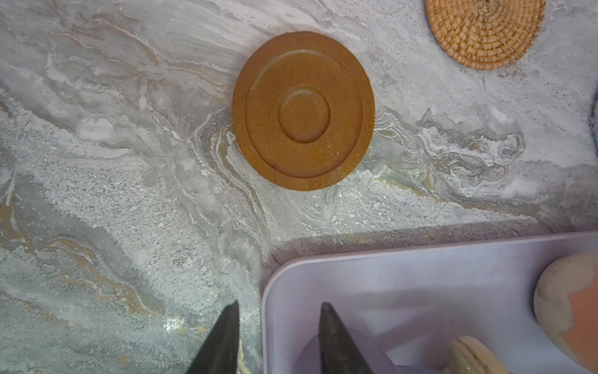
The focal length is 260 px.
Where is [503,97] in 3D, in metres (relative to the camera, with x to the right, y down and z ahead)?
(0.177, -0.074, 0.237)

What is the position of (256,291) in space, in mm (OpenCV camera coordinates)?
(-35, 77, 212)

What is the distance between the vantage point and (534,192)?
25.5 cm

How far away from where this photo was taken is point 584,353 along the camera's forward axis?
0.22 meters

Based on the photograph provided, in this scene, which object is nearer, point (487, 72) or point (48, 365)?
point (48, 365)

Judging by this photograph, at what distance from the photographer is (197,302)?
0.666ft

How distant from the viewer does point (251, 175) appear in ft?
0.66

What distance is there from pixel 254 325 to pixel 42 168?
0.19 meters

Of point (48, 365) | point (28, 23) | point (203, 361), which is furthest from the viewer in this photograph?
point (48, 365)

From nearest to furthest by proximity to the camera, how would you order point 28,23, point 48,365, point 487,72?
point 28,23, point 48,365, point 487,72

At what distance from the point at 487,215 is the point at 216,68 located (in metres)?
0.26

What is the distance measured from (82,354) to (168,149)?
156mm

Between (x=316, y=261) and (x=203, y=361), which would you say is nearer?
(x=203, y=361)

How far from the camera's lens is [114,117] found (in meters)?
0.17

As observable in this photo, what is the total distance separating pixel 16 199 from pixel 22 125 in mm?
48

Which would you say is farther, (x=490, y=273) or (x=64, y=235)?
(x=490, y=273)

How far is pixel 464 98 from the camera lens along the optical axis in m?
0.23

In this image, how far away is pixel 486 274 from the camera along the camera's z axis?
251mm

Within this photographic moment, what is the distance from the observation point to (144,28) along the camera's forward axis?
171mm

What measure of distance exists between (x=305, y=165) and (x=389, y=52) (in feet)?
0.36

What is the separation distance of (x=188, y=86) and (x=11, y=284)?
0.594 ft

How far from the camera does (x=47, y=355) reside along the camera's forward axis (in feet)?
0.61

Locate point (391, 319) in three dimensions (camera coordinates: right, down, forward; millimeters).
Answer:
(77, 104, 236)
